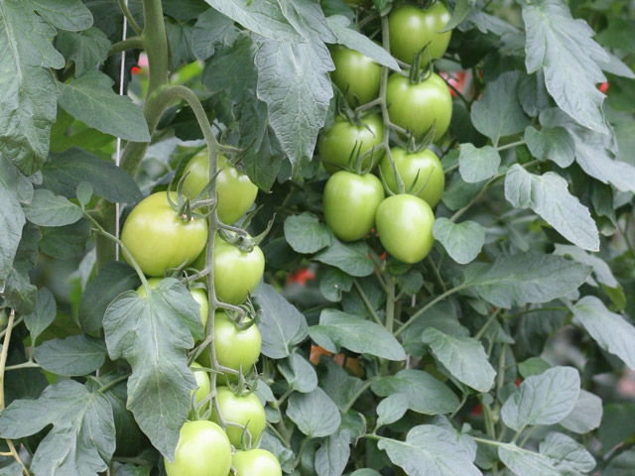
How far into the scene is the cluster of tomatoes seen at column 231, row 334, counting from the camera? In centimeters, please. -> 87.1 centimeters
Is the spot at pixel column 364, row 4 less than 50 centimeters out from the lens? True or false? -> False
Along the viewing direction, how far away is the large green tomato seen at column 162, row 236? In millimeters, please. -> 855 millimeters
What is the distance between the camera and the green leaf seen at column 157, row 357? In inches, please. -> 31.1 inches
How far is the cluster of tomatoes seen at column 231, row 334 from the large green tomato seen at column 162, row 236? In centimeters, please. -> 9.3 centimeters
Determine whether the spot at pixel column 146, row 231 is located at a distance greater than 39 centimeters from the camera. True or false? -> True
